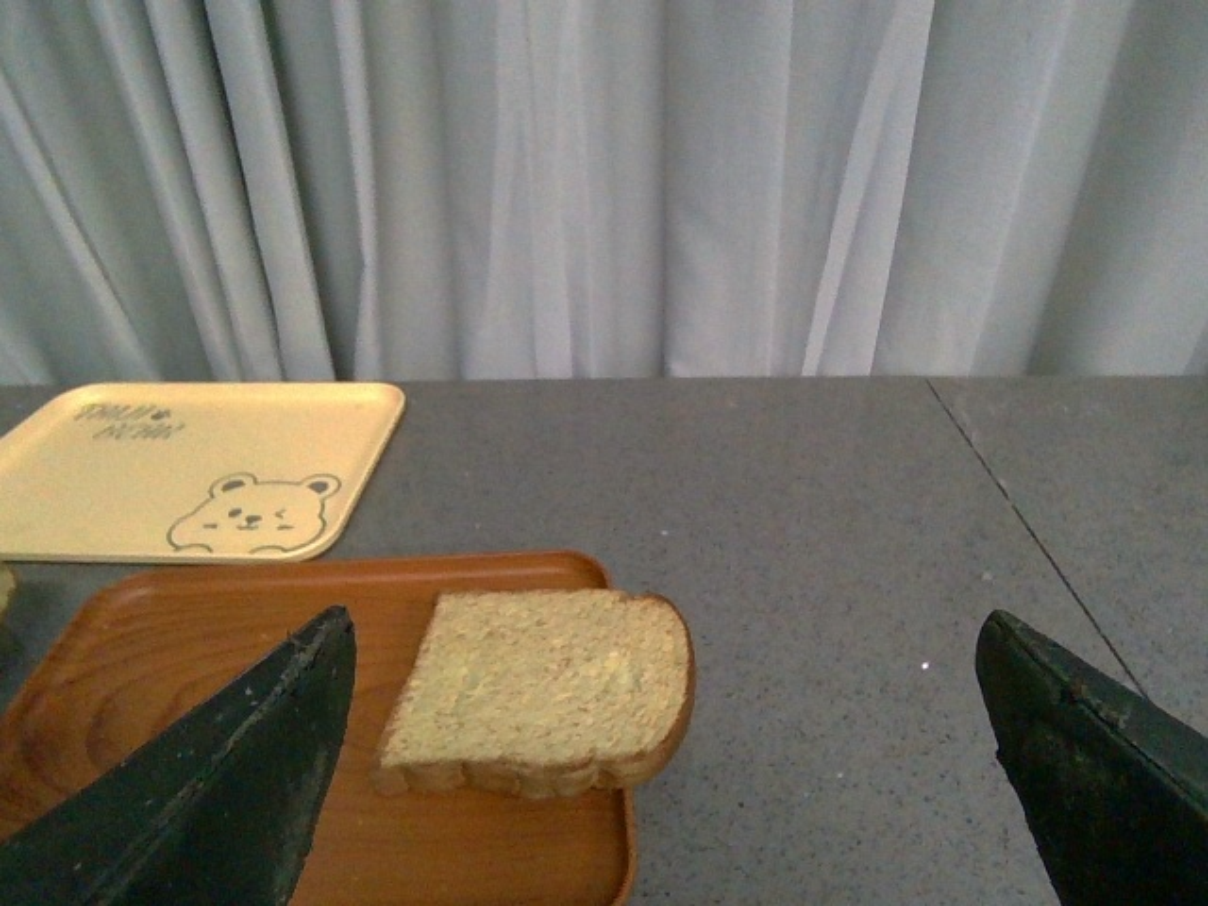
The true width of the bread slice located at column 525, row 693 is 142 mm.
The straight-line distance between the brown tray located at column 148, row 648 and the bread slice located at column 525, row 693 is 229 mm.
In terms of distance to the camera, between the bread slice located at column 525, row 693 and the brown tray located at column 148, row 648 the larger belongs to the brown tray.
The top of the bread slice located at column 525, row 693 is 38 mm above the table.
